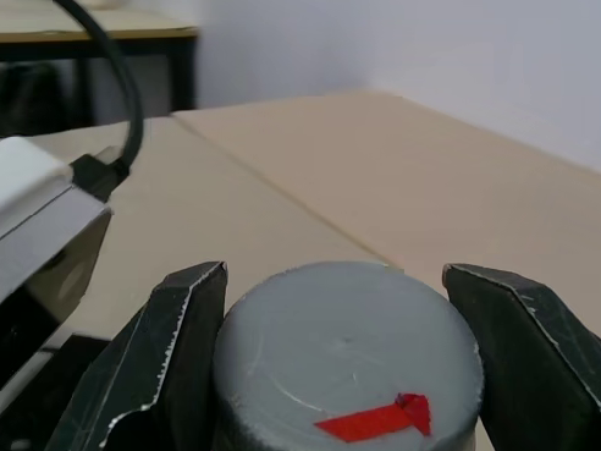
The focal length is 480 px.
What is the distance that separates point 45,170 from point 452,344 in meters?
0.088

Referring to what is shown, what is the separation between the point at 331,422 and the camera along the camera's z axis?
2.64 inches

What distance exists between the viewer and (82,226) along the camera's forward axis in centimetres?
10.0

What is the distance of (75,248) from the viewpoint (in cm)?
10.2

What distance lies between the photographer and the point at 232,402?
0.231ft

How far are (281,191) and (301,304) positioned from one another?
1.334 feet

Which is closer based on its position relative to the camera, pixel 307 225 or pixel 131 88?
pixel 131 88

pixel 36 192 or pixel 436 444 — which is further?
pixel 36 192

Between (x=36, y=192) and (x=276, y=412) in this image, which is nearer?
(x=276, y=412)

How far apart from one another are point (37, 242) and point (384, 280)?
2.63 inches

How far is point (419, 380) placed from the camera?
0.239 feet

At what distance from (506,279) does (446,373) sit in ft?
0.066

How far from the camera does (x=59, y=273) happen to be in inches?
3.92

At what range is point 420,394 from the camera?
0.233 ft

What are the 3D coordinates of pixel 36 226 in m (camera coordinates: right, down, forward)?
(-0.052, 0.000, 0.095)

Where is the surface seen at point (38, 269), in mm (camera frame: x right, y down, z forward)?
(-49, 8, 89)

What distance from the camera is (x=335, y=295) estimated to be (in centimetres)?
8.8

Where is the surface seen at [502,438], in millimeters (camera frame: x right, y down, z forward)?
(32, 34, 75)

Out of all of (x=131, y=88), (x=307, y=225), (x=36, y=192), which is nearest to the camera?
(x=36, y=192)

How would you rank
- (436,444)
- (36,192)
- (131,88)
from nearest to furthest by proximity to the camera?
(436,444) < (36,192) < (131,88)

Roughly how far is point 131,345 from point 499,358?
0.057 m

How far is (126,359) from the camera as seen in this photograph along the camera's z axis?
0.064 m
